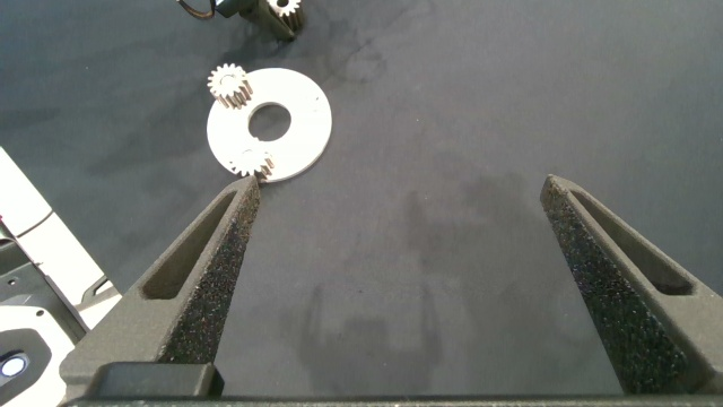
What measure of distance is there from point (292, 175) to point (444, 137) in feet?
0.563

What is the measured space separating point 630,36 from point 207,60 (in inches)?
20.10

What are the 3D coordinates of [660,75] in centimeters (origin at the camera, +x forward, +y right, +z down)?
(42.2, 34.0, -14.9)

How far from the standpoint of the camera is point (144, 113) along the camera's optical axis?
42.3cm

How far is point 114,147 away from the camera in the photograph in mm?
412

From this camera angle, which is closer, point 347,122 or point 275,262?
point 275,262

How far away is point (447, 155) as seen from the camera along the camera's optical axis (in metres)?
0.399

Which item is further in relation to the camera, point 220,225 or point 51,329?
point 51,329

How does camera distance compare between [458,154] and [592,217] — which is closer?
[592,217]

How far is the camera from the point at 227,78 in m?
0.394

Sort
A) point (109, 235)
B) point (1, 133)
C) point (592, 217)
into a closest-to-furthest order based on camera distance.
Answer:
point (592, 217) → point (109, 235) → point (1, 133)

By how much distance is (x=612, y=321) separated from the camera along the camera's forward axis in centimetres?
8.7

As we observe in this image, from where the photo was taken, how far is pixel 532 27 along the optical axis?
0.443 metres

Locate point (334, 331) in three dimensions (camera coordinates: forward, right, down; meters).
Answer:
(0.352, -0.030, 0.123)

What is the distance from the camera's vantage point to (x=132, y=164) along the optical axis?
406 millimetres

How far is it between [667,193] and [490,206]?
0.613 feet

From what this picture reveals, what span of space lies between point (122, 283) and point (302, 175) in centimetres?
21.2

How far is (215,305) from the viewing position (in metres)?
0.088

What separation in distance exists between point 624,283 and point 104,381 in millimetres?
105

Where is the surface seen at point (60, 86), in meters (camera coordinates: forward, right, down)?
(0.436, -0.367, -0.141)

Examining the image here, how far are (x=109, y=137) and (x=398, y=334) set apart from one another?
0.387 metres

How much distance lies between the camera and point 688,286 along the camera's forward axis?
0.078 m

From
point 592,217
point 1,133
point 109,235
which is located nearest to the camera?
point 592,217
